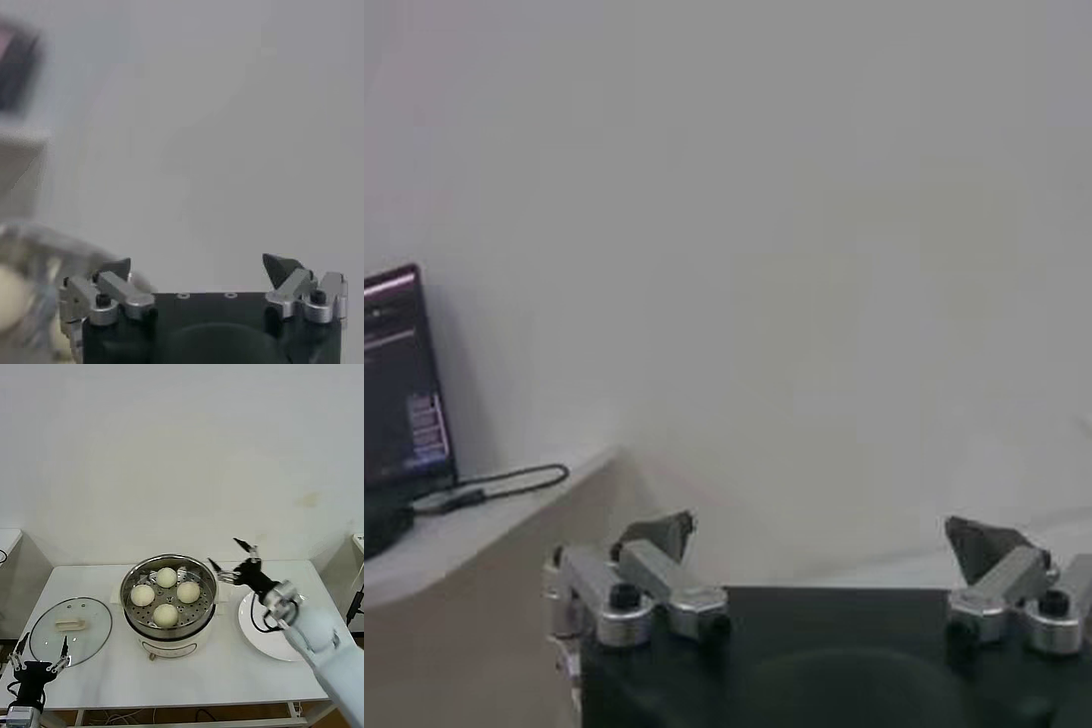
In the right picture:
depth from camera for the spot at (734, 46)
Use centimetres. Estimated at 69.7cm.
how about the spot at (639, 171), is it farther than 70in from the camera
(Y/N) N
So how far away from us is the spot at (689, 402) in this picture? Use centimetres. Approximately 74.8cm.
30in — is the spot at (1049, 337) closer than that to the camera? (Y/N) Y
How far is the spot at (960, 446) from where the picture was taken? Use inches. Roughly 26.6in.
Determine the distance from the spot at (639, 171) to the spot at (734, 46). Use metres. It comes to 0.168m.
